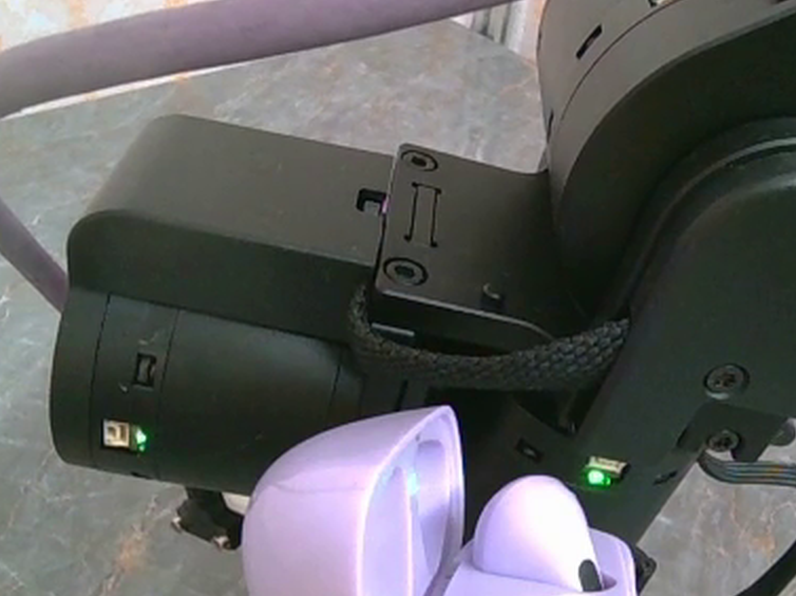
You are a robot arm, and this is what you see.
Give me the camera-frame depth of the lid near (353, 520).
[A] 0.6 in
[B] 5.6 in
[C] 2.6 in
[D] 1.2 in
C
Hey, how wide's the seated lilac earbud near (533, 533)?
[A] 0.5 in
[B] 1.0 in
A
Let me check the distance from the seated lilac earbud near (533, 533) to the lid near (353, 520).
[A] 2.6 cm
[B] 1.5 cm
A
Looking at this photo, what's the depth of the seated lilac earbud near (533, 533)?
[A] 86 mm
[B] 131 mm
A
